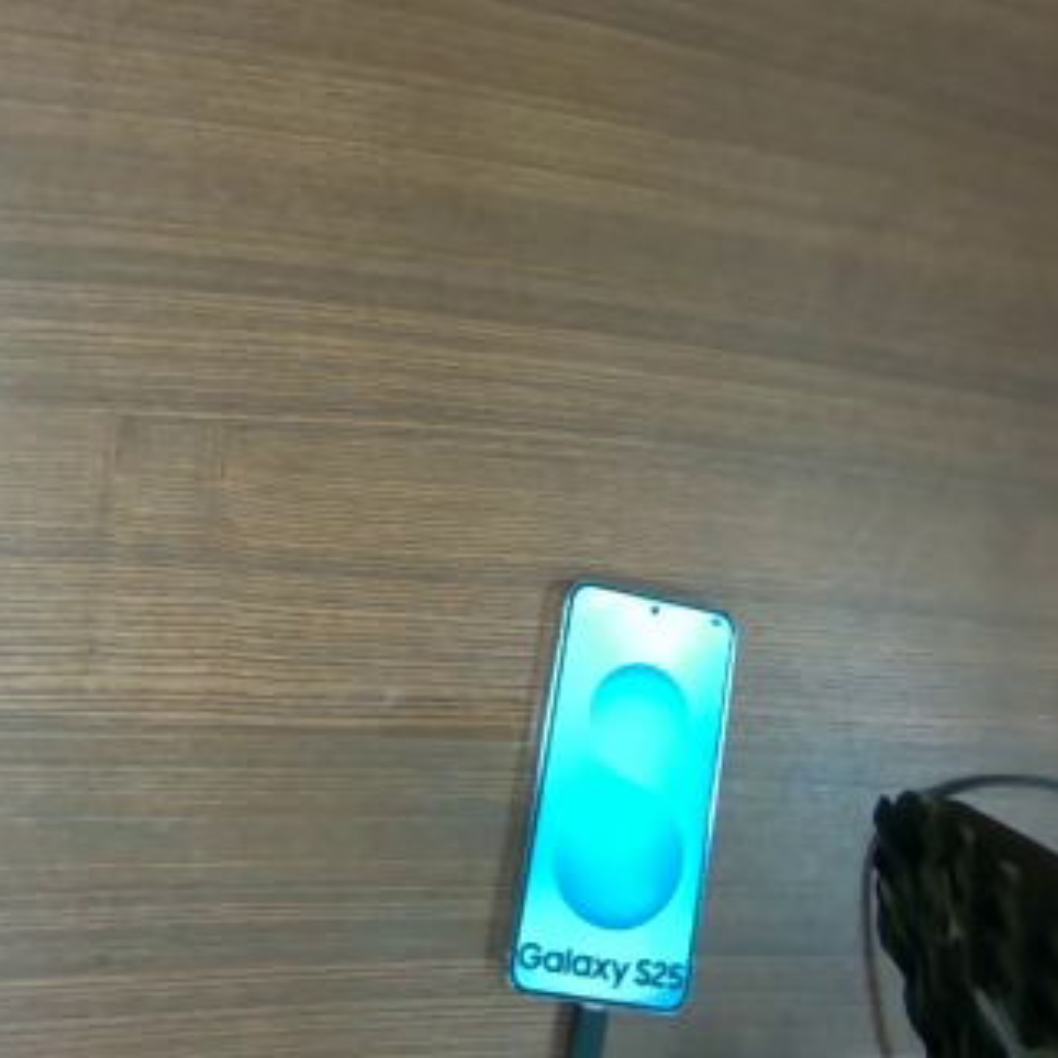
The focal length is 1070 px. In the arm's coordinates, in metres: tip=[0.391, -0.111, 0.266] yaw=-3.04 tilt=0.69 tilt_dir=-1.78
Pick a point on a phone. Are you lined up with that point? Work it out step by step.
Phone: at (644, 667)
Where the gripper would land if it went straight down: (194, 718)
Error right in the picture ≈ 0.165 m
Error up in the picture ≈ 0.019 m
Picture right, in the arm's axes = (cos(yaw), sin(yaw)) = (cos(-3.04), sin(-3.04)) = (-0.995, -0.101)
Picture up, in the arm's axes = (-sin(yaw), cos(yaw)) = (0.101, -0.995)
Move = error right × picture right + error up × picture up = 0.165 × (-0.995, -0.101) + 0.019 × (0.101, -0.995) = (-0.162, -0.036) m
Goal = tip + move = (0.391, -0.111) + (-0.162, -0.036) = (0.229, -0.147) m
Distance to move = √((-0.162)² + (-0.036)²) = 0.166 m
Lined up (within 0.02 m)? 0.166 ≥ 0.02, so no
